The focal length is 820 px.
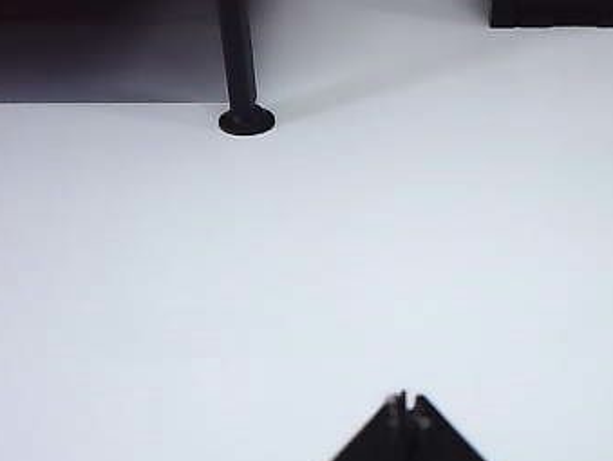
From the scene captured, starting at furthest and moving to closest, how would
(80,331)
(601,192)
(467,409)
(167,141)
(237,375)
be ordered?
(167,141) > (601,192) > (80,331) > (237,375) > (467,409)

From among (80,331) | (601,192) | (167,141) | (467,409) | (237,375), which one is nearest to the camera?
(467,409)

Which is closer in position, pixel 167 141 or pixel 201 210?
pixel 201 210

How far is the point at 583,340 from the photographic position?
0.284 meters

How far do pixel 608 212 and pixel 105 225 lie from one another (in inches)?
8.56

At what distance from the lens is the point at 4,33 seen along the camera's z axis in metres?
0.549

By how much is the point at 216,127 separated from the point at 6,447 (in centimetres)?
21.2

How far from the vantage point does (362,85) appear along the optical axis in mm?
469

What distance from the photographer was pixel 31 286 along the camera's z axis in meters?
0.331

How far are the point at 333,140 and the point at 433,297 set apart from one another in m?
0.133

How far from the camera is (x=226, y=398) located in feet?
0.901

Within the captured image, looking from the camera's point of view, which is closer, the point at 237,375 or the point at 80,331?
the point at 237,375

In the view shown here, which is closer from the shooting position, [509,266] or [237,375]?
[237,375]

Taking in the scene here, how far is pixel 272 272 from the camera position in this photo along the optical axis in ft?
1.082

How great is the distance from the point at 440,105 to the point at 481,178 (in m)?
0.077

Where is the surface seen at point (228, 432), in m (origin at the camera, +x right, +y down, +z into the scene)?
(-0.024, 0.064, 0.262)

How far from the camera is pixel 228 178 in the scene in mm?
391

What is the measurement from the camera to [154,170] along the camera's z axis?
1.310 ft

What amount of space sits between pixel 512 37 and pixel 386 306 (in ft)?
0.929

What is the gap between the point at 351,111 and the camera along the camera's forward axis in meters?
0.444

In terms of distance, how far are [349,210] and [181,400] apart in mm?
124

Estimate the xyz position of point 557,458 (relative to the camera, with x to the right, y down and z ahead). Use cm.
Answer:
(7.7, 7.0, 24.3)

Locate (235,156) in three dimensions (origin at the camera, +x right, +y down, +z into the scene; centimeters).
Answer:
(-3.4, -3.6, 40.7)
